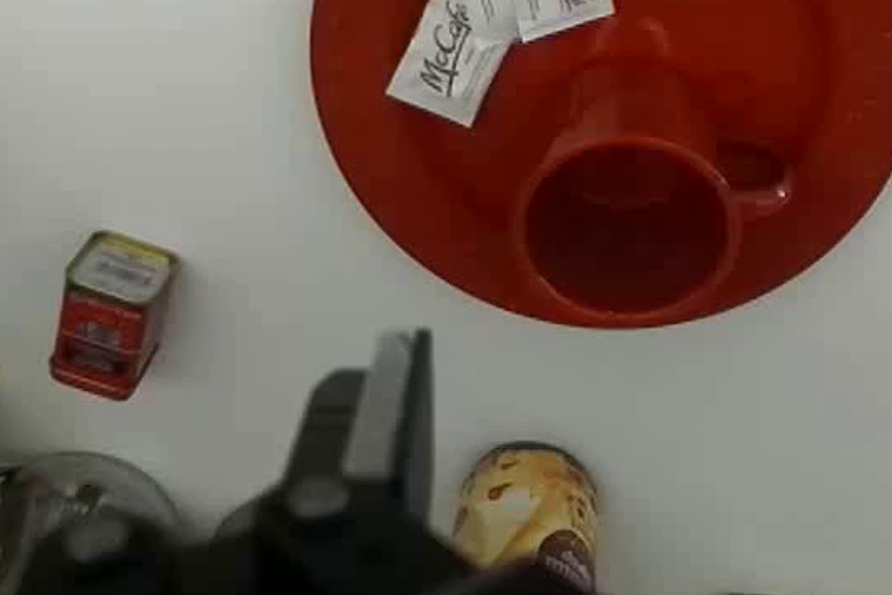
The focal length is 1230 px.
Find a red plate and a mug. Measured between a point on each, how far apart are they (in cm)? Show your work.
Red plate: at (864, 44), depth ≈ 48.6 cm
Mug: at (630, 213), depth ≈ 51.9 cm
Gap in the image plane ≈ 11.2 cm
Depth gap = 51.9 - 48.6 = 3.3 cm
Distance = √(gap in the image plane² + depth gap²) = √(11.2² + 3.3²) = 11.7 cm
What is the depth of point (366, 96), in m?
0.518
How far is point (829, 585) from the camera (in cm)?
67.7
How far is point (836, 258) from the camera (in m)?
0.560
